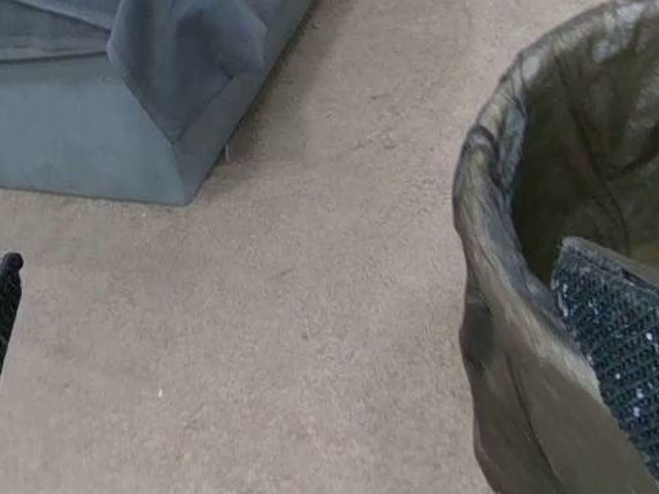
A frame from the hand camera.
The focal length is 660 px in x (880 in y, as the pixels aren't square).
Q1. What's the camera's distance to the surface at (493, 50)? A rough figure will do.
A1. 0.93 m

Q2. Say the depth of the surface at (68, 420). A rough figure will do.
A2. 0.61 m

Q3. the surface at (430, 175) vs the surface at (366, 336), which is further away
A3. the surface at (430, 175)

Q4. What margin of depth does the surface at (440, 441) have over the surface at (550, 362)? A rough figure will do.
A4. 0.28 m

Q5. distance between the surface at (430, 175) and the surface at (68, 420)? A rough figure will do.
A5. 0.44 m

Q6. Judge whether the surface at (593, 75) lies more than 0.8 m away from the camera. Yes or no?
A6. no

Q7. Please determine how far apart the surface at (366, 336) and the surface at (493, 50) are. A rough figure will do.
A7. 0.45 m

